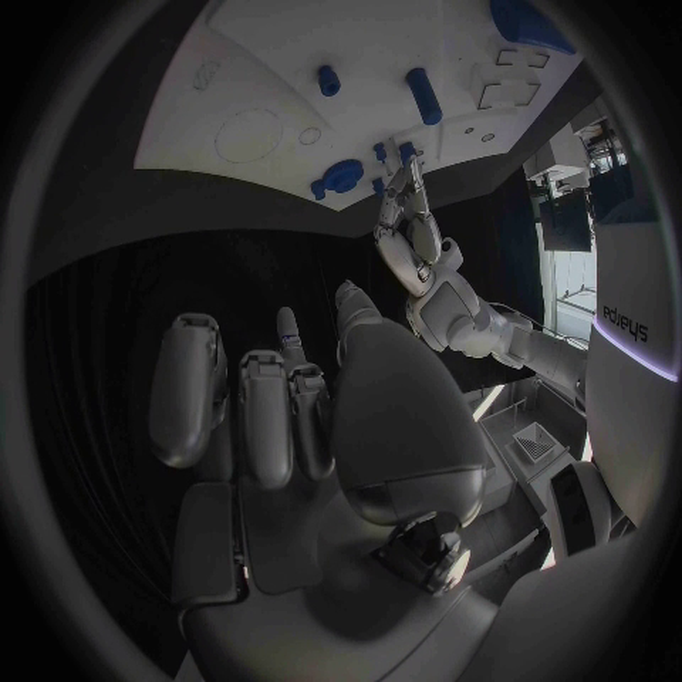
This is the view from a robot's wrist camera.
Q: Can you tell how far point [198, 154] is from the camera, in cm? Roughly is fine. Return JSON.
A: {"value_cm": 11}
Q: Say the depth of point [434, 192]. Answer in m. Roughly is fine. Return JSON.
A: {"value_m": 0.43}
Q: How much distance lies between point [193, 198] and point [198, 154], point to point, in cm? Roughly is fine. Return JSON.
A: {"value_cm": 7}
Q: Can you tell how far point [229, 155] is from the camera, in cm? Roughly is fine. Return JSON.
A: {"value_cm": 13}
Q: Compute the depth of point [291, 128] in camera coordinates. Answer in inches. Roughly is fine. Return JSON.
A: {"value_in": 5}
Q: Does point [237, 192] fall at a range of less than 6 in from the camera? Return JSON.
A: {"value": false}
